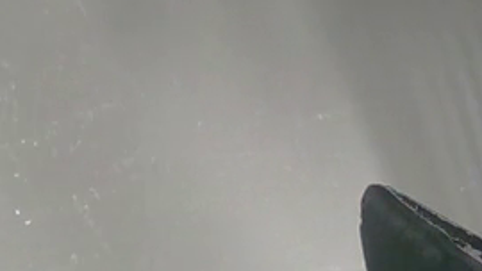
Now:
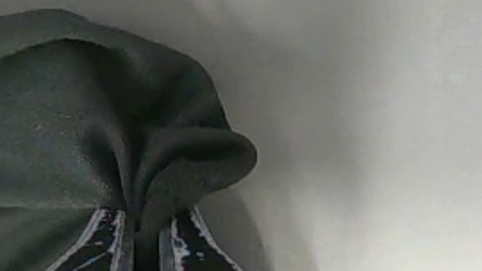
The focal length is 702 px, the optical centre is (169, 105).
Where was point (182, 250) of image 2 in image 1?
on the gripper
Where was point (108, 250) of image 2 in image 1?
on the gripper
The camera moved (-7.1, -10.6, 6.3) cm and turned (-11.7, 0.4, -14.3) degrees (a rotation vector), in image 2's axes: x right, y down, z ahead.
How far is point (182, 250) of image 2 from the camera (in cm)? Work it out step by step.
Match in image 1: it moves with the camera, so can't triangulate
Depth ~ 10.5 cm
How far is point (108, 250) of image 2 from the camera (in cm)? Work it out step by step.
Match in image 1: it moves with the camera, so can't triangulate
Depth ~ 10.5 cm
